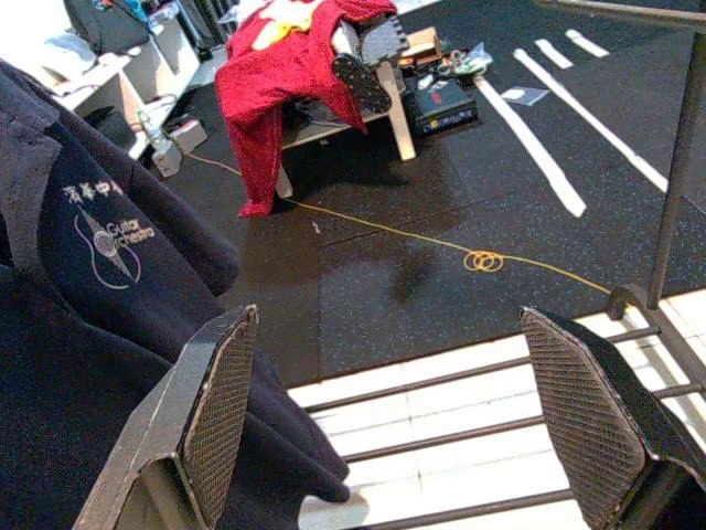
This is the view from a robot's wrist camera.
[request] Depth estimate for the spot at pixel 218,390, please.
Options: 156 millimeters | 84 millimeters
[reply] 84 millimeters
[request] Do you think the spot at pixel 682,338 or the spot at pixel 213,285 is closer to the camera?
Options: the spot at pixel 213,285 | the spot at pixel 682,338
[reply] the spot at pixel 213,285
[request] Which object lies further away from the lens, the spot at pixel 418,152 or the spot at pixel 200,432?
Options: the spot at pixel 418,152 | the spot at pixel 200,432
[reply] the spot at pixel 418,152
